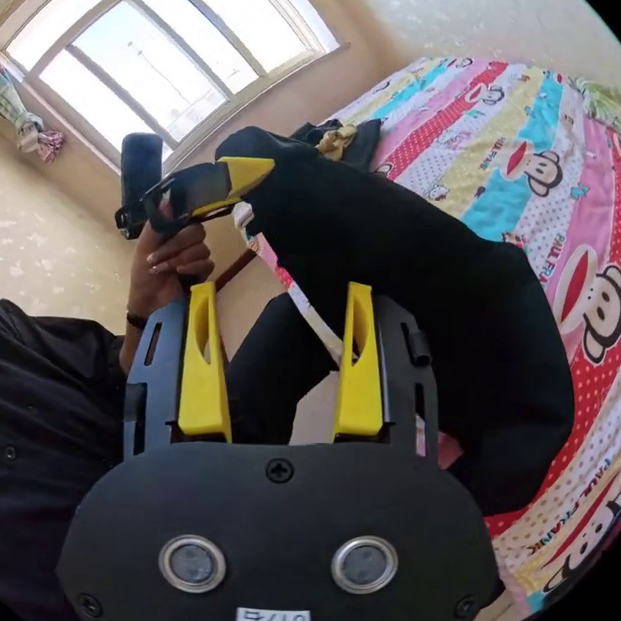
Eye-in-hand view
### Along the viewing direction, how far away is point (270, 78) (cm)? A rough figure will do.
113

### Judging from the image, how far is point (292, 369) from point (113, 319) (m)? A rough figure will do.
0.91

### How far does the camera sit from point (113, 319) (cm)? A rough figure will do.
83

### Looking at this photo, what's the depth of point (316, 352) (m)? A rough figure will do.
0.54

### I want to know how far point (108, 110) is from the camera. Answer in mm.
805

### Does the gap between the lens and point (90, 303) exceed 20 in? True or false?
true

